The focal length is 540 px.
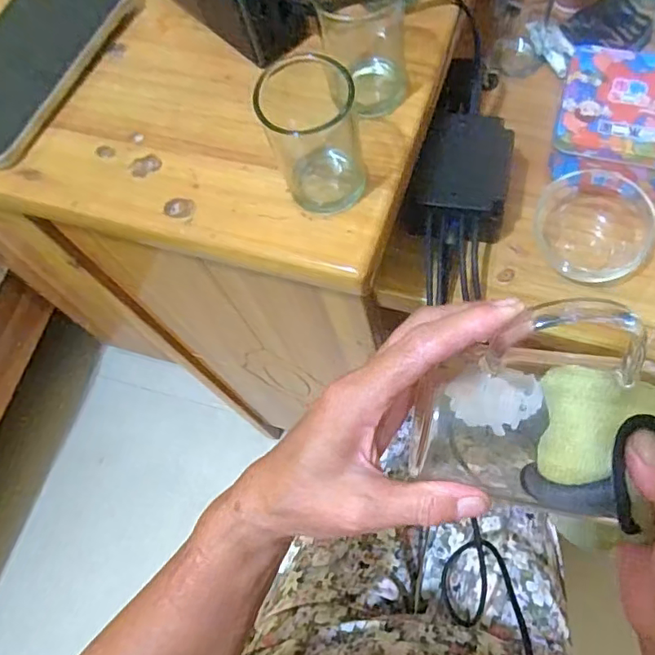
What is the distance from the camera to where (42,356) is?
1174mm

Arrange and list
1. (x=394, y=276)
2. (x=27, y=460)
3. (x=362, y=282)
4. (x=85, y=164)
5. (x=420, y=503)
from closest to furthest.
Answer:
(x=420, y=503)
(x=362, y=282)
(x=85, y=164)
(x=394, y=276)
(x=27, y=460)

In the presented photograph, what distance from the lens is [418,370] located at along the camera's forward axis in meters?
0.230

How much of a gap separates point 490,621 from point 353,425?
337 millimetres

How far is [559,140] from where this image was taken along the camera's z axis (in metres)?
0.418

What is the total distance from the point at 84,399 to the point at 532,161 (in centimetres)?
108.4

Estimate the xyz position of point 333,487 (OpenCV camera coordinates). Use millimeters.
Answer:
(4, 74, 243)

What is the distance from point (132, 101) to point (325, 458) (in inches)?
12.07

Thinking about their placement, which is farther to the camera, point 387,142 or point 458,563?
point 458,563

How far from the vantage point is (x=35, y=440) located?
1171 mm

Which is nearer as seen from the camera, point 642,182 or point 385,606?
point 642,182

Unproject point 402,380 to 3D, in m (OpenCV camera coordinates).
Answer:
(0.034, 0.024, 0.232)

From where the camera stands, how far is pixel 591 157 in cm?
41.4

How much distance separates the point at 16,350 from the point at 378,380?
1.057 meters

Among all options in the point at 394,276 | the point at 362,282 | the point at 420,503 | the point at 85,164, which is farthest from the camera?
the point at 394,276

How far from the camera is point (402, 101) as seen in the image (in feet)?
1.269

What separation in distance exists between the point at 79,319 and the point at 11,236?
239 mm

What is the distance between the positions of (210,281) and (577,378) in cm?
37.1

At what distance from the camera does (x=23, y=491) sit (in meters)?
1.152

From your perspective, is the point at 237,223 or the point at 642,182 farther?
the point at 642,182

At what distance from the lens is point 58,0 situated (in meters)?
0.482

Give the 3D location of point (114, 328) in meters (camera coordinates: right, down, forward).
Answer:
(-0.439, 0.018, 1.276)

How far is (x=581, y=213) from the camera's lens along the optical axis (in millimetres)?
426
